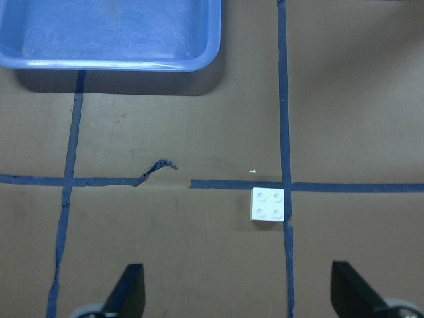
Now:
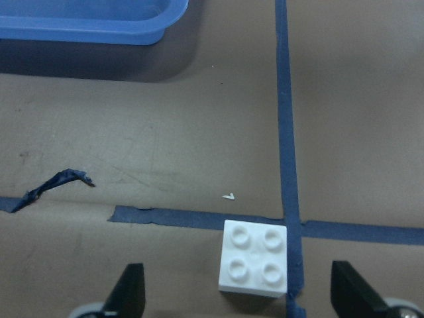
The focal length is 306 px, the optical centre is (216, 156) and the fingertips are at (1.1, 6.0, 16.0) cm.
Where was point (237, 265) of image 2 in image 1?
[260, 210]
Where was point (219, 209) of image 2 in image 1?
[248, 179]
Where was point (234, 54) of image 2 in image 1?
[250, 71]
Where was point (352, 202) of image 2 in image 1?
[320, 170]
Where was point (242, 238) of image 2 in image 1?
[262, 197]
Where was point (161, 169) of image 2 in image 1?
[213, 156]
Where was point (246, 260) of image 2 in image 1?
[264, 207]
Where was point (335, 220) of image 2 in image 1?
[310, 181]
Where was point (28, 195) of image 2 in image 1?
[143, 176]
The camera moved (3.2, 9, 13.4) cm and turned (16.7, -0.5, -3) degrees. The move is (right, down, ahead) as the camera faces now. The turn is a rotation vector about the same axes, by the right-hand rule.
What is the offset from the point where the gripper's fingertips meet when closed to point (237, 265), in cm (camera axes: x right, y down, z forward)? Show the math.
In image 1: (260, 210)
Lens distortion: small
Corrected for the turn = (260, 210) rotated by (-16.7, 0.5, 3) degrees = (262, 313)
Shift in y = 313 - 265 = 48 px
Pixels from centre = 313 - 156 = 157 px
Depth = (focal length * move down - pixels from centre * move ahead) / shift = (306 * 9 - 157 * 13.4) / 48 = (2754 - 2103.8) / 48 = 650.2 / 48 = 13.5 cm
Right of the camera = (x - centre x) * depth / focal length = (237 - 216) * 13.5 / 306 = 0.9 cm
Down from the camera = (y - centre y) * depth / focal length = (265 - 156) * 13.5 / 306 = 4.8 cm
Offset = (right, down, depth) - fingertips = (0.9, 4.8, 13.5) - (1.1, 6.0, 16.0) = (-0.2, -1.2, -2.5) cm
Between the fingers? maybe
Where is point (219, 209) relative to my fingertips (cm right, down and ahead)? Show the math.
In image 1: (248, 179)
Lens distortion: small
Corrected for the turn = (248, 179) rotated by (-16.7, 0.5, 3) degrees = (249, 275)
Shift in y = 275 - 209 = 66 px
Pixels from centre = 275 - 156 = 119 px
Depth = (focal length * move down - pixels from centre * move ahead) / shift = (306 * 9 - 119 * 13.4) / 66 = (2754 - 1594.6) / 66 = 1159.4 / 66 = 17.6 cm
Right of the camera = (x - centre x) * depth / focal length = (219 - 216) * 17.6 / 306 = 0.2 cm
Down from the camera = (y - centre y) * depth / focal length = (209 - 156) * 17.6 / 306 = 3.0 cm
Offset = (right, down, depth) - fingertips = (0.2, 3.0, 17.6) - (1.1, 6.0, 16.0) = (-0.9, -3.0, 1.6) cm
Between the fingers? no
